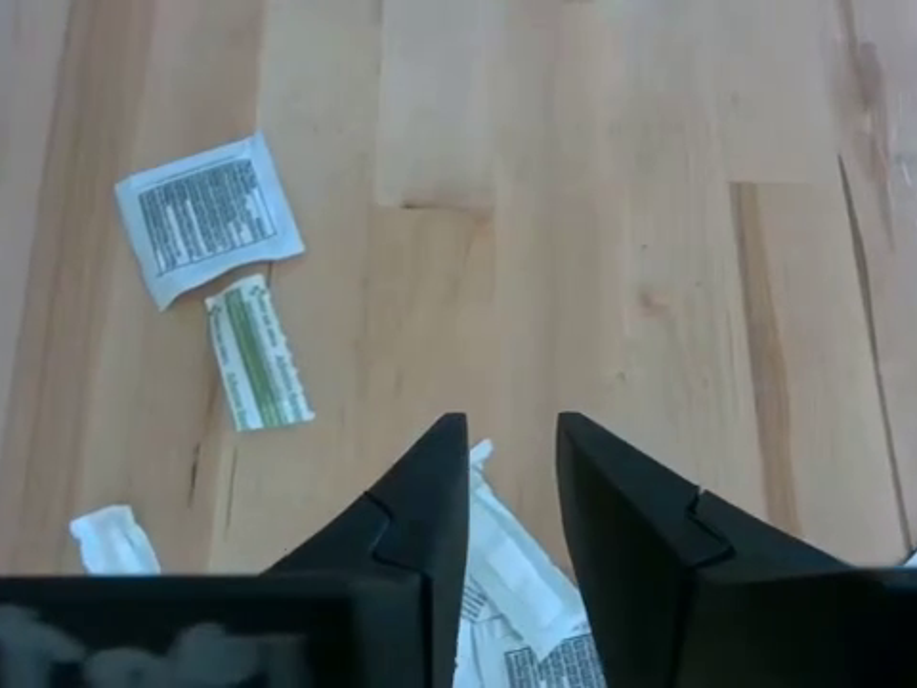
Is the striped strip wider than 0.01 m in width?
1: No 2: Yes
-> 2
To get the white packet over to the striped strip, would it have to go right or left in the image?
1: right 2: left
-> 2
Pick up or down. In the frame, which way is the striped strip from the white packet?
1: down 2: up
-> 2
